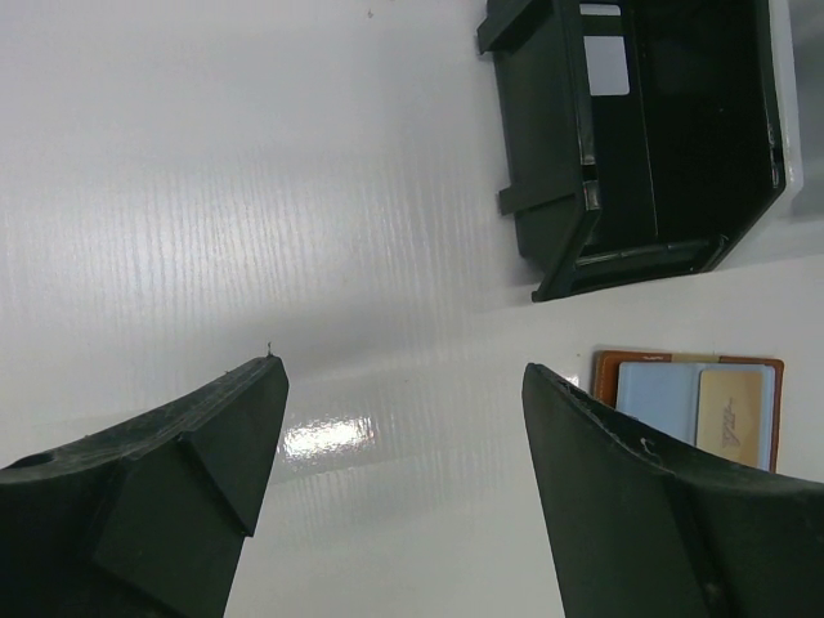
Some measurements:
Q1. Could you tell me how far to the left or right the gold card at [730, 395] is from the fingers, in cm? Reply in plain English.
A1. The left/right displacement of the gold card at [730, 395] relative to the tool tip is 21.3cm to the right.

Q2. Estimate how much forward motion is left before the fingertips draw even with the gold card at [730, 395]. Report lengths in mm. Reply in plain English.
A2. Measured along the approach axis, the fingertips are short of the gold card at [730, 395] by 89mm.

